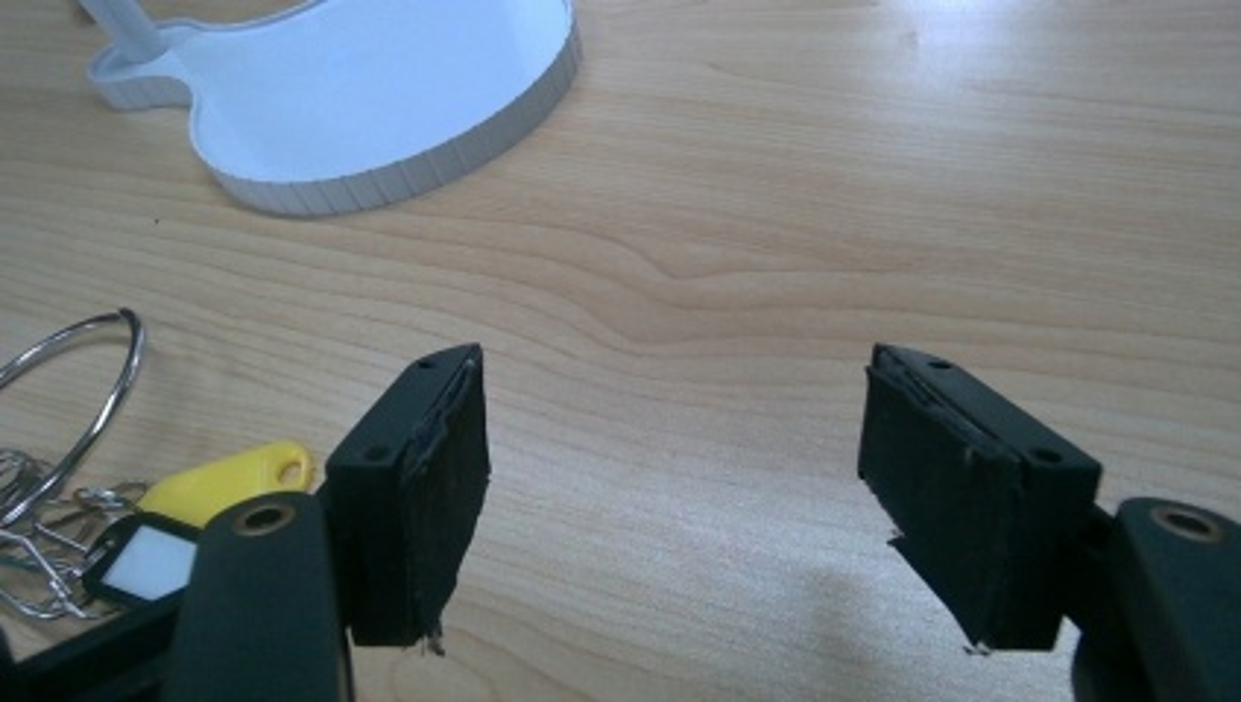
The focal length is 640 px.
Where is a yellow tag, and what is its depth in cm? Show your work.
Position in the image: (194, 492)
Endpoints: (153, 511), (309, 460)
Apparent size = sqrt((309 - 153)^2 + (511 - 460)^2) = 164 px
Actual size ≈ 4.1 cm
Distance = focal length * actual size / apparent size = 640 * 4.1 / 164 = 16.0 cm
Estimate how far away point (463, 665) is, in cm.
13.6
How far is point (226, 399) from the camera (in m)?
0.190
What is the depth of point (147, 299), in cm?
22.3
